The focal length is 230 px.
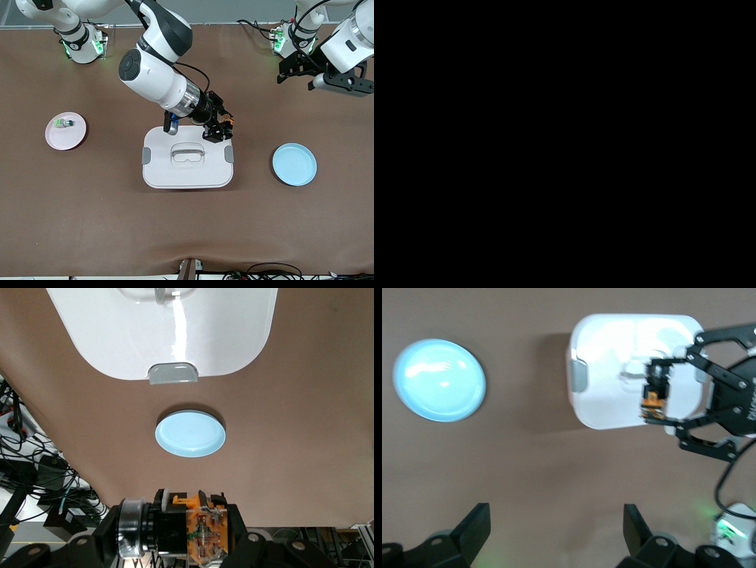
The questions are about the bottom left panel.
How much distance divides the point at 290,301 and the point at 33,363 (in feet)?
1.674

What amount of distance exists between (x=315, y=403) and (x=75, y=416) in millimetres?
599

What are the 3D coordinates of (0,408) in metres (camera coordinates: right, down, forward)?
(-0.481, -0.049, 0.597)

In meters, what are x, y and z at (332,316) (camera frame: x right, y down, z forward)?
(0.247, -0.190, 0.388)

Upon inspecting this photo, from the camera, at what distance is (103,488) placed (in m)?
0.923

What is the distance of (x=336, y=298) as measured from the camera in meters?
0.366

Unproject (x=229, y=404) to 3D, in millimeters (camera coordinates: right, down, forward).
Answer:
(102, -56, 550)

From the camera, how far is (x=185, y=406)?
0.563 m

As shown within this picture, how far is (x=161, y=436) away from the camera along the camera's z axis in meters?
0.644

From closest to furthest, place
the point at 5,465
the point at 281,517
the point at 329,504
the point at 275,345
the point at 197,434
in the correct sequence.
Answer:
1. the point at 275,345
2. the point at 197,434
3. the point at 5,465
4. the point at 329,504
5. the point at 281,517

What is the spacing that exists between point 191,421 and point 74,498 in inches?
25.65

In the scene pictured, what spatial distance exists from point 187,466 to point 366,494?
69.1 centimetres

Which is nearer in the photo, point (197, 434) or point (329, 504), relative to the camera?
point (197, 434)

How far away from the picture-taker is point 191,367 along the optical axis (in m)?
0.300

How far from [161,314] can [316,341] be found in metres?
0.318

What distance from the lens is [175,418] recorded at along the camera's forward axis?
1.919 ft

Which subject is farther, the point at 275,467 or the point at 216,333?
the point at 275,467

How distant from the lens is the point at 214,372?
0.308 meters

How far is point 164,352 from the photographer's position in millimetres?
287

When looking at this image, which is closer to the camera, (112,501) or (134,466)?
(134,466)

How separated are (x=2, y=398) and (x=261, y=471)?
76.7 centimetres

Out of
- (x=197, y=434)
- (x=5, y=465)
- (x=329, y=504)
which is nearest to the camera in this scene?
(x=197, y=434)

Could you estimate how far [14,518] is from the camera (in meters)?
0.825
